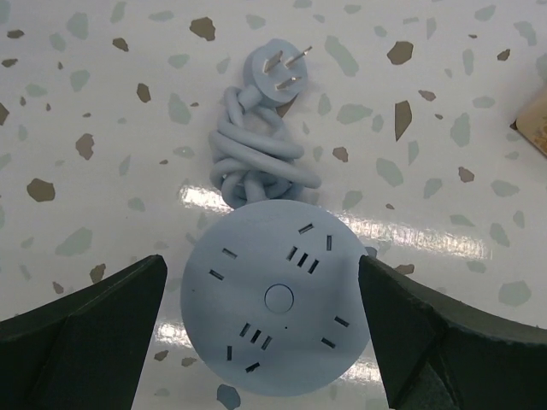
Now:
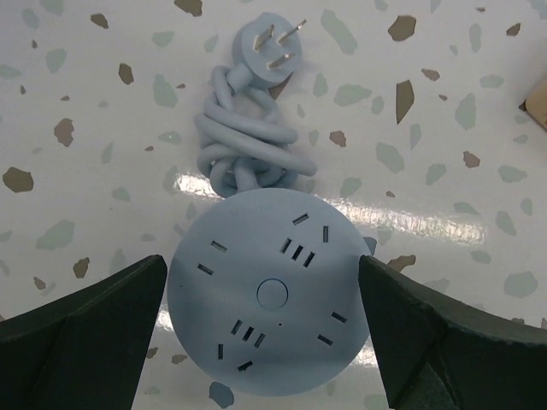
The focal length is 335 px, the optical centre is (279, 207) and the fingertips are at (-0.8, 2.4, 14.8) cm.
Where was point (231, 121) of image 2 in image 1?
[242, 138]
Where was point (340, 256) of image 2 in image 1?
[342, 264]
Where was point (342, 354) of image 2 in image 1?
[344, 356]
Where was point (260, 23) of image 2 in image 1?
[269, 48]
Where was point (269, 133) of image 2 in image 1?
[277, 148]
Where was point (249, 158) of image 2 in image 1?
[258, 172]
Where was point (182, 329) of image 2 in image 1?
[194, 331]
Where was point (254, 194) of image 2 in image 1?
[262, 205]
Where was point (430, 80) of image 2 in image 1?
[426, 101]
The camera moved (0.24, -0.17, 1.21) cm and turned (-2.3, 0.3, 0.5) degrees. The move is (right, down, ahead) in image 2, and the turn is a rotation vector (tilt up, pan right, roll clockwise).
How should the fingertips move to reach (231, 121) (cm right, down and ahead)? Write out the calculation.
In image 1: (242, 138)
Lens distortion: small
With the camera's turn undone = (242, 138) rotated by (2.3, -0.3, -0.5) degrees = (239, 124)
Parallax in x = 239 − 231 = 8 px, too small to triangulate
Depth by eye ≈ 14.7 cm
Right of the camera = (x − centre x) × depth ÷ focal length = (231 − 279) × 14.7 ÷ 335 = -2.1 cm
Down from the camera = (y − centre y) × depth ÷ focal length = (121 − 207) × 14.7 ÷ 335 = -3.8 cm
From the fingertips = (right, down, depth) − fingertips = (-2.1, -3.8, 14.7) − (-0.8, 2.4, 14.8) = (-1.3, -6.2, -0.1) cm
Would closing now pinch that exact spot? no
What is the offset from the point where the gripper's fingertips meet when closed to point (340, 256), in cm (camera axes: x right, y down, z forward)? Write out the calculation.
In image 1: (342, 264)
Lens distortion: small
With the camera's turn undone = (342, 264) rotated by (2.3, -0.3, -0.5) degrees = (340, 250)
Parallax in y = 250 − 256 = -6 px, too small to triangulate
Depth by eye ≈ 15.5 cm
Right of the camera = (x − centre x) × depth ÷ focal length = (340 − 279) × 15.5 ÷ 335 = 2.8 cm
Down from the camera = (y − centre y) × depth ÷ focal length = (256 − 207) × 15.5 ÷ 335 = 2.3 cm
From the fingertips = (right, down, depth) − fingertips = (2.8, 2.3, 15.5) − (-0.8, 2.4, 14.8) = (3.6, -0.1, 0.7) cm
Would closing now pinch that exact spot? maybe
